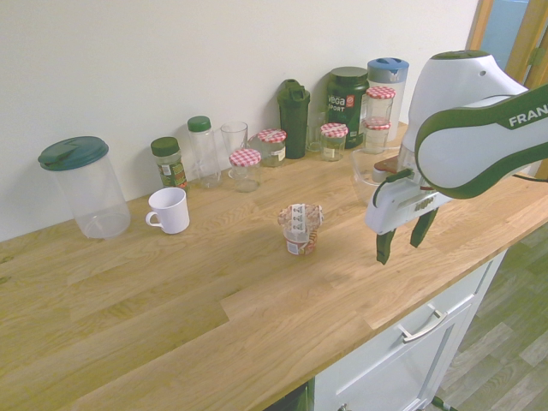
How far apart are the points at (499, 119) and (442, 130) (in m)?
0.05
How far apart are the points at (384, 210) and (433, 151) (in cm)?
15.0
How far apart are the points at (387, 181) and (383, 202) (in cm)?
3.3
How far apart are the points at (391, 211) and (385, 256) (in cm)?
12.1
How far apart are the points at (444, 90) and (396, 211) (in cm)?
18.0
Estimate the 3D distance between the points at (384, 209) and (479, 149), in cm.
18.2
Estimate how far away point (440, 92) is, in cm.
42.8
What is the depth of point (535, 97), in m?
0.29
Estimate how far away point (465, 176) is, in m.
0.35
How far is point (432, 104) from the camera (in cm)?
43.9
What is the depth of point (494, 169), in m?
0.33
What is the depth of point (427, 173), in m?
0.38
